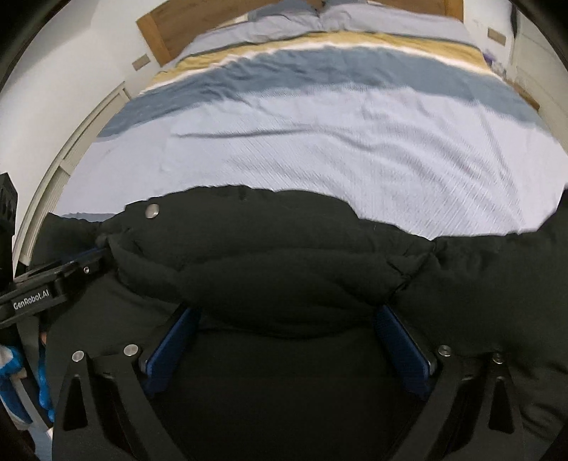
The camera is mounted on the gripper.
quick q: the point at (304,172) farther from cam than the point at (142,256)? True or false? Answer: True
Work out how far the point at (303,137) is from the camera's viewpoint. [cm] Answer: 27.0 cm
Given the point at (303,183) and the point at (164,152), return the one farther from the camera. Answer: The point at (164,152)
camera to the point at (136,166) distance pls
[cm] Answer: 35.5 cm
So how far away from us is the point at (403,193) in this picture (cm)? Answer: 20.0 cm
